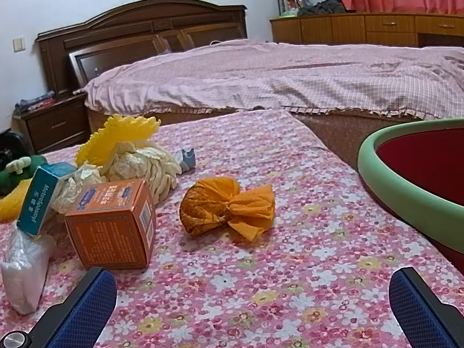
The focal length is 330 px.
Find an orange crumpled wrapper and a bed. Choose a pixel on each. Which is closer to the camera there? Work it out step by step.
Orange crumpled wrapper: at (226, 207), depth ≈ 22.5 cm
Bed: at (278, 79), depth ≈ 106.9 cm
Depths: 22.5 < 106.9
Closer to the camera: orange crumpled wrapper
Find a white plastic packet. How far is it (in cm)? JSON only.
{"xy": [26, 271], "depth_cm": 15.5}
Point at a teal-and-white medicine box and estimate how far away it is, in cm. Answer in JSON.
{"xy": [39, 200], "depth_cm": 19.5}
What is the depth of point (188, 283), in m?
0.177
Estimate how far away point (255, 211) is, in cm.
21.3
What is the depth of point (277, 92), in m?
1.014
